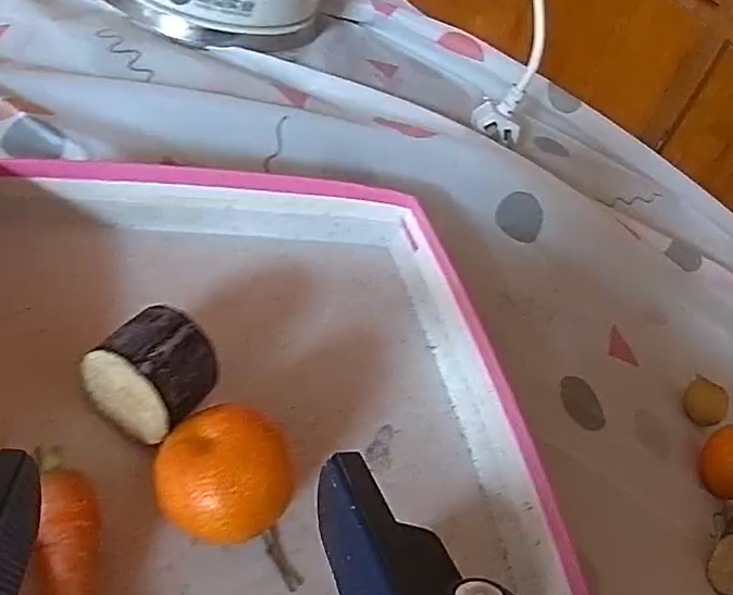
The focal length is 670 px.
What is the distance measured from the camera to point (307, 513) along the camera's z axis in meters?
0.21

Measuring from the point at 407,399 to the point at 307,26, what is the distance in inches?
11.67

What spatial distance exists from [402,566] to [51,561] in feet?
0.36

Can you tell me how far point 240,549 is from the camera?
0.626ft

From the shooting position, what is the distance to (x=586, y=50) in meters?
0.49

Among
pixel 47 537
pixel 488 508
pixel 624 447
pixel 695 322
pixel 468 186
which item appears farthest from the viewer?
pixel 695 322

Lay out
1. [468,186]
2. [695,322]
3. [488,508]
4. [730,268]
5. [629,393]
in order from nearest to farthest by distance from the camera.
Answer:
1. [488,508]
2. [629,393]
3. [468,186]
4. [695,322]
5. [730,268]

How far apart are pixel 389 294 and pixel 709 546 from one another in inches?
8.29

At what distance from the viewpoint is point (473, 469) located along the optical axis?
25.1 cm

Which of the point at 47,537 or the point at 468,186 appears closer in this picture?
the point at 47,537

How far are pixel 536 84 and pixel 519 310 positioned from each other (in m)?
0.24

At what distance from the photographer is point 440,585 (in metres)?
0.09

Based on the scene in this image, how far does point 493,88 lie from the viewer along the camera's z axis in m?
0.49

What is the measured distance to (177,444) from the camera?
0.18 metres

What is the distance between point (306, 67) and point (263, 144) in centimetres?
8.4

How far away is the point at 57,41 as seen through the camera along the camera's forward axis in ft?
1.08

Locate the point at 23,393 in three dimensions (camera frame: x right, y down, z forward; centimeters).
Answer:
(-10.8, 3.2, 19.2)

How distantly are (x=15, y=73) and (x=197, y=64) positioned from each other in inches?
4.15

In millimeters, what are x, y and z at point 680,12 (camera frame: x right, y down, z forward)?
(262, -213, 454)

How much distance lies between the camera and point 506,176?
1.230 ft

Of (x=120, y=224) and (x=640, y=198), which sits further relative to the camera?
(x=640, y=198)

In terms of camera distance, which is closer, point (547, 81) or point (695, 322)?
point (695, 322)

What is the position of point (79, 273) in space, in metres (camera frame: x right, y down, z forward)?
(-0.106, -0.009, 0.233)
